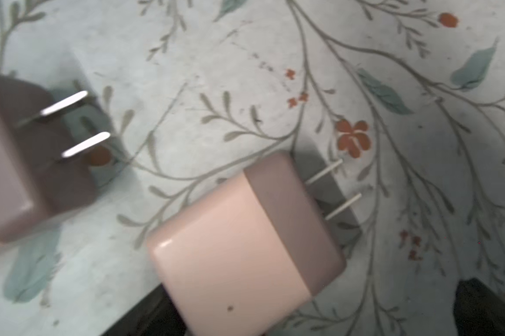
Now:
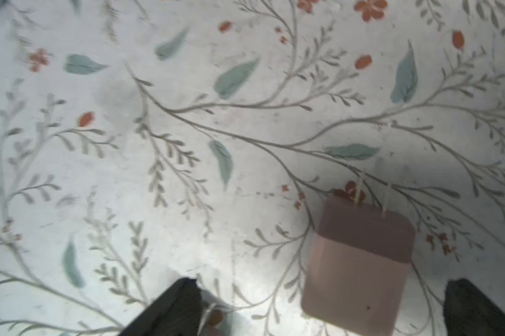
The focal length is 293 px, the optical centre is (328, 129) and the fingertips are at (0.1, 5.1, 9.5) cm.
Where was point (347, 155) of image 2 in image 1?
[377, 93]
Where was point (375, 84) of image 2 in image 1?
[445, 50]
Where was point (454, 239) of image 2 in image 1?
[425, 250]
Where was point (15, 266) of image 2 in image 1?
out of view
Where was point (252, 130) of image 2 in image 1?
out of view
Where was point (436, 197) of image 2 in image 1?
[434, 199]
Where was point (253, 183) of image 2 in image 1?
[256, 40]
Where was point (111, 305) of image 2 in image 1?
out of view
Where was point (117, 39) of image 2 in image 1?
out of view
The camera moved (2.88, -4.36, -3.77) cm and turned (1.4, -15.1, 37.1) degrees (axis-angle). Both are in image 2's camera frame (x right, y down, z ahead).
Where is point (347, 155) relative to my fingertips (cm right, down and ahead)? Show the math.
Same point in image 1: (377, 93)
Lens distortion: small
With the camera's turn undone = (377, 93) rotated by (-1.4, 15.1, -37.1) degrees = (423, 49)
Shift in y = 49 − 155 = -106 px
Pixels from centre = 49 − 129 = -80 px
Depth = (focal length × move down − pixels from centre × move ahead) / shift = (293 × (-4.36) − (-80) × (-3.77)) / (-106) = (-1277.48 − 301.6) / (-106) = -1579.08 / (-106) = 14.9 cm
Right of the camera = (x − centre x) × depth / focal length = (347 − 328) × 14.9 / 293 = 1.0 cm
Down from the camera = (y − centre y) × depth / focal length = (155 − 129) × 14.9 / 293 = 1.3 cm
Offset = (right, down, depth) − fingertips = (1.0, 1.3, 14.9) − (0.1, 5.1, 9.5) = (0.9, -3.8, 5.4) cm
Is that point where the fingertips would close? no
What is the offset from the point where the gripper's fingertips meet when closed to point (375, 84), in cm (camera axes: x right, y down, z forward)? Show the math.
Same point in image 1: (445, 50)
Lens distortion: small
With the camera's turn undone = (445, 50) rotated by (-1.4, 15.1, -37.1) degrees = (457, -38)
Shift in y = -38 − 84 = -122 px
Pixels from centre = -38 − 129 = -167 px
Depth = (focal length × move down − pixels from centre × move ahead) / shift = (293 × (-4.36) − (-167) × (-3.77)) / (-122) = (-1277.48 − 629.59) / (-122) = -1907.07 / (-122) = 15.6 cm
Right of the camera ≈ 2.5 cm
Down from the camera ≈ -2.2 cm
Offset = (right, down, depth) − fingertips = (2.5, -2.2, 15.6) − (0.1, 5.1, 9.5) = (2.4, -7.3, 6.1) cm
Is that point where the fingertips would close? no
